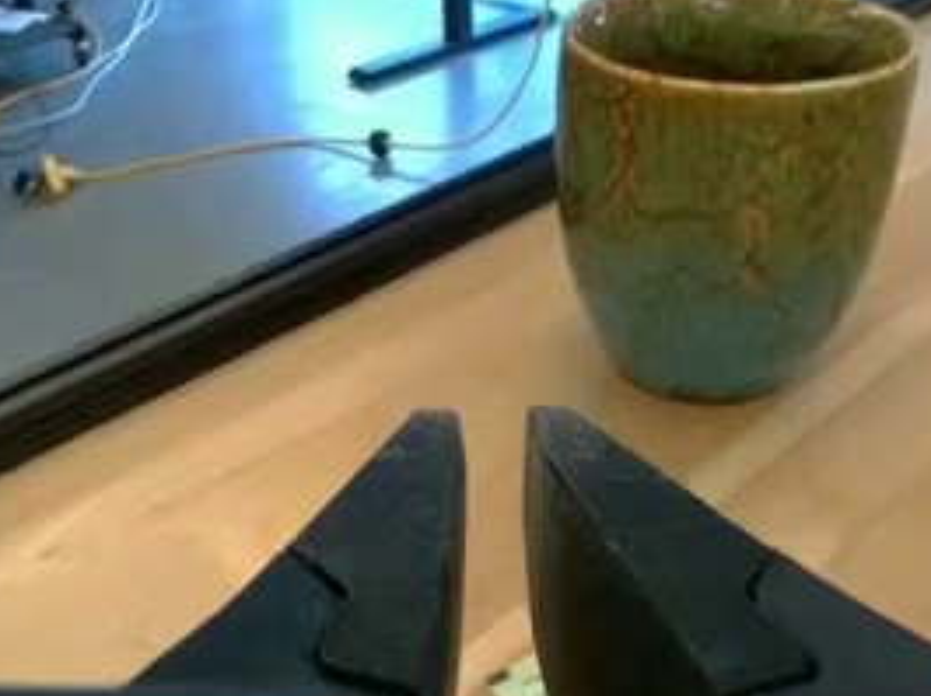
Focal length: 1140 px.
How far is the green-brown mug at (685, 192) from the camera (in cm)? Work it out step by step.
Physical size ≈ 9.1 cm
Edges: (561, 192), (890, 192)
Apparent size = 890 − 561 = 329 px
Distance from the camera = focal length × physical size ÷ apparent size = 1140 × 9.1 ÷ 329 = 31.5 cm
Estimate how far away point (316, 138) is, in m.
2.95
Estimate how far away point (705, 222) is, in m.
0.31
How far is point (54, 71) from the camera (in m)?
3.52
